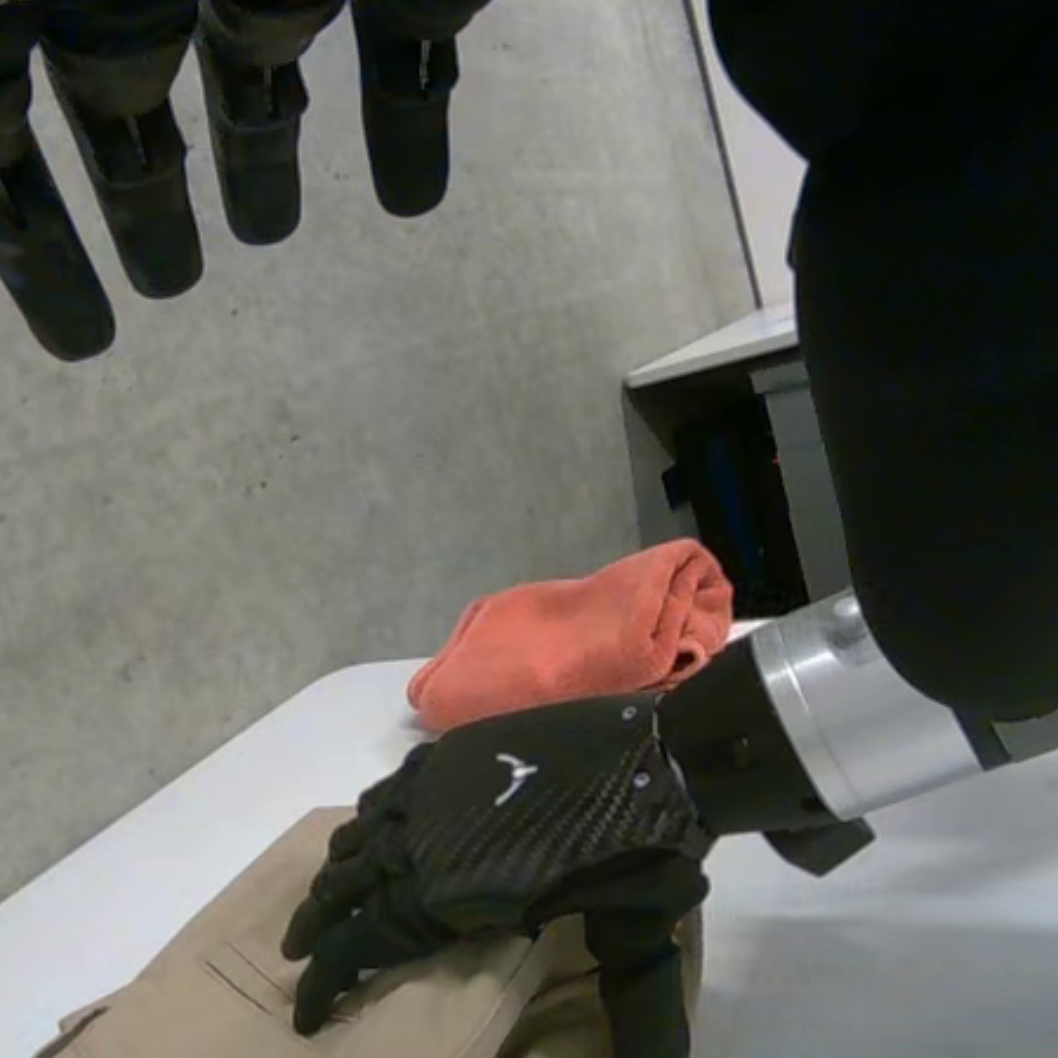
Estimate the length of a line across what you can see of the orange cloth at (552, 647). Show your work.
Actual span ≈ 25.0 cm
Edges: (408, 689), (732, 596)
Span in pixels = √((732 - 408)² + (689 - 596)²) = 337 px
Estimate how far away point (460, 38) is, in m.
1.410
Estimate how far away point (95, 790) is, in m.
0.750
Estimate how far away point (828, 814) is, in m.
0.269
